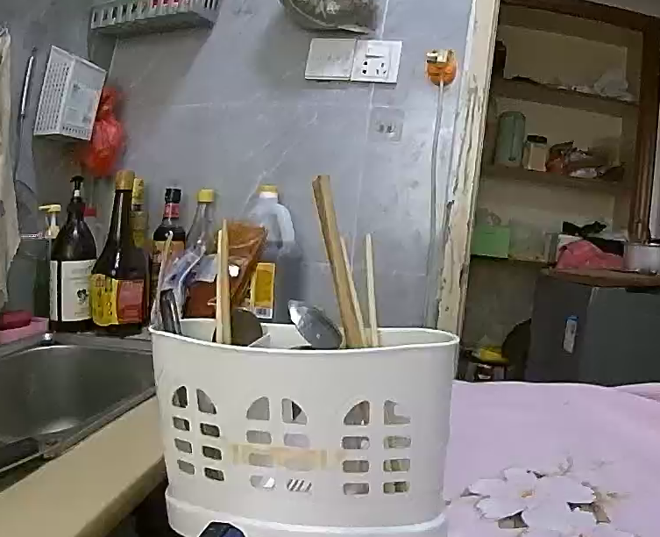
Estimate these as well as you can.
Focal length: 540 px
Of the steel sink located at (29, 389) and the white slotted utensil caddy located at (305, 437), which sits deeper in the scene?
steel sink
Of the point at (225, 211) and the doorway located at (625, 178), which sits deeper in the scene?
doorway located at (625, 178)
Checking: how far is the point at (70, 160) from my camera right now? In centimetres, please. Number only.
97.2
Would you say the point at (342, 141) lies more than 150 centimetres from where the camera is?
No.
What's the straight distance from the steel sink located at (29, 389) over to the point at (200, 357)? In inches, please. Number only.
24.3
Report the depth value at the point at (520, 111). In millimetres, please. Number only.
2183
